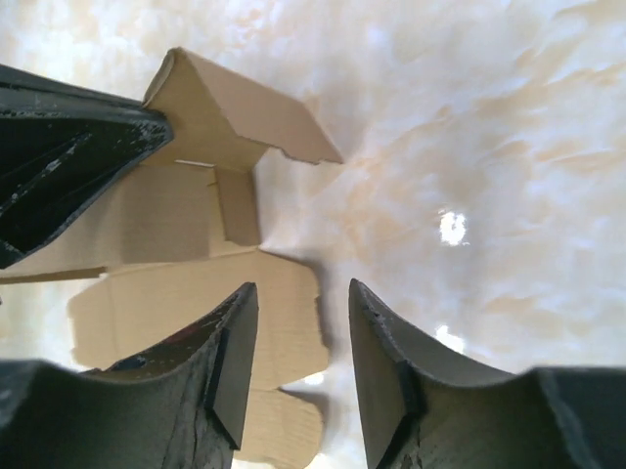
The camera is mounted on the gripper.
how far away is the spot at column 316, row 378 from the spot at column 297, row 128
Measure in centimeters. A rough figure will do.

The distance is about 14 centimetres.

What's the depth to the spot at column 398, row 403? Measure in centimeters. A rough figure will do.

Approximately 7 centimetres.

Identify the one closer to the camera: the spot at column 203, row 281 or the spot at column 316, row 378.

Pretty sure it's the spot at column 316, row 378.

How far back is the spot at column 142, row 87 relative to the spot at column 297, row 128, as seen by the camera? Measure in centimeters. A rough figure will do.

11 centimetres behind.

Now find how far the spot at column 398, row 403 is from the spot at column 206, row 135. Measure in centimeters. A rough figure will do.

Around 16 centimetres.

